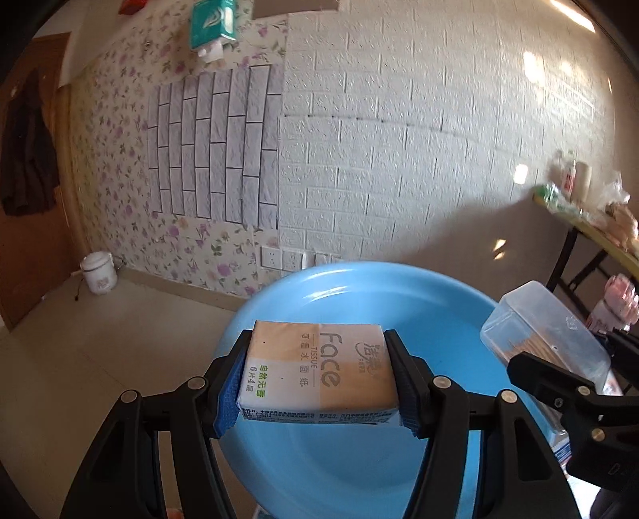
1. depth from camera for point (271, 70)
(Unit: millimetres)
Approximately 583mm.
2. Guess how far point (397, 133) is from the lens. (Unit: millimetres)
Approximately 623mm.
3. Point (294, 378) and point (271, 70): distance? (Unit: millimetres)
Approximately 856mm.
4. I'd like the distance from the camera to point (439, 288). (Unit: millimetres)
Approximately 240mm.
